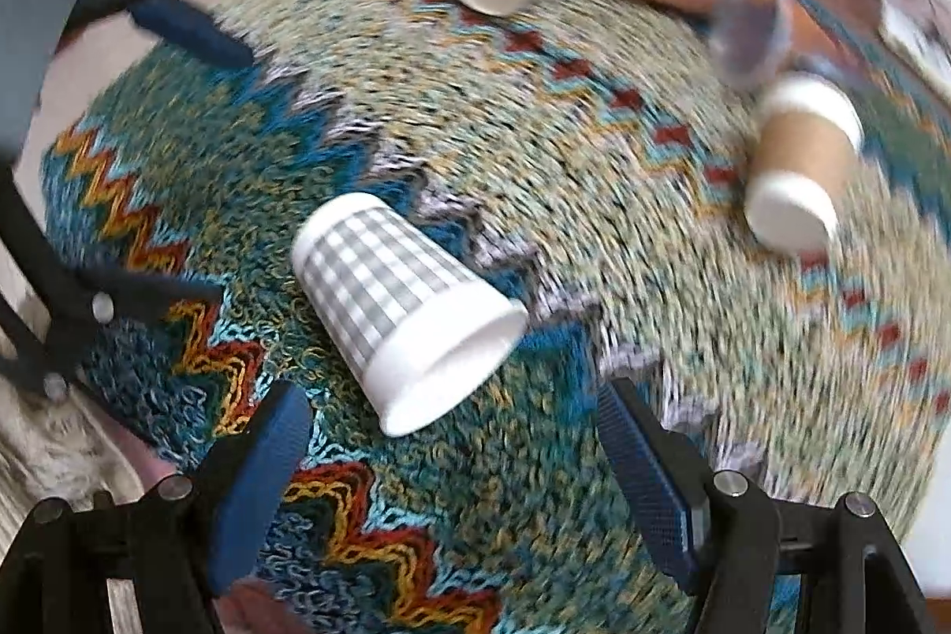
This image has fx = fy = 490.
[request] Reading the scene right to left like a line of text, which comes first, the grey checked paper cup or the white lid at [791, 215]?
[reply] the white lid
[request] If you tore the picture into two strips with a vertical tear separating the grey checked paper cup from the white lid, which strip would the grey checked paper cup be on, the left or right strip?
[reply] left
